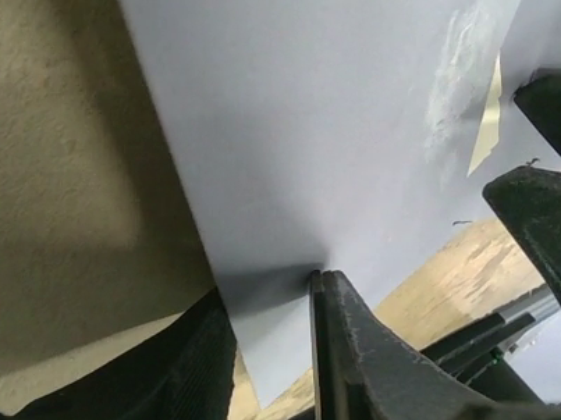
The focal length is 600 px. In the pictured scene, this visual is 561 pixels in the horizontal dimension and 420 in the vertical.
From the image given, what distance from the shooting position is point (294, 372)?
22.2 centimetres

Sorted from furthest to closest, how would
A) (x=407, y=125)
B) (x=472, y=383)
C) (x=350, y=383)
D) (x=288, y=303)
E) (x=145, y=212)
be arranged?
(x=472, y=383) → (x=288, y=303) → (x=407, y=125) → (x=145, y=212) → (x=350, y=383)

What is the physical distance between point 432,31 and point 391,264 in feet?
0.351

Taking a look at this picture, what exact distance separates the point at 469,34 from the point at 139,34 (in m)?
0.077

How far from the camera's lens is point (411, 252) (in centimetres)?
20.8

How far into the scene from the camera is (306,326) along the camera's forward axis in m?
0.192

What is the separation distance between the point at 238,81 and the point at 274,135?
0.018 metres

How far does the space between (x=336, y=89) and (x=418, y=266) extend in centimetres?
13.2

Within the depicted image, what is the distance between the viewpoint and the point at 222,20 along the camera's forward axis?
3.15 inches

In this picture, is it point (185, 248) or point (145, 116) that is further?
point (185, 248)

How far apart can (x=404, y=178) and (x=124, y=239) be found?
78 mm

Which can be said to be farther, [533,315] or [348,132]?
[533,315]

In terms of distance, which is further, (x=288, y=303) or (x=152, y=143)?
(x=288, y=303)

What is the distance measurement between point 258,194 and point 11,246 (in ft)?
0.146

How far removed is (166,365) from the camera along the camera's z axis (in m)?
0.090

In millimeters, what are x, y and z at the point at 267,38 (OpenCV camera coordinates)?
(-2, -26, 88)

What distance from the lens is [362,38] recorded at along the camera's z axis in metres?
0.102

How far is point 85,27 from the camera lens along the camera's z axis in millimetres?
72

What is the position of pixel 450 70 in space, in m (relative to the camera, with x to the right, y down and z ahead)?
(0.038, -0.031, 0.129)

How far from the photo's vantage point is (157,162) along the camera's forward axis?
9.9cm

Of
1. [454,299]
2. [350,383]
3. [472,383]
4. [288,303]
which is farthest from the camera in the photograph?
[472,383]

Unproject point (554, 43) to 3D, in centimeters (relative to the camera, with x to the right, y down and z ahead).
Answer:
(7.3, -4.4, 15.2)

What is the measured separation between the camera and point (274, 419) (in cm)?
27.6
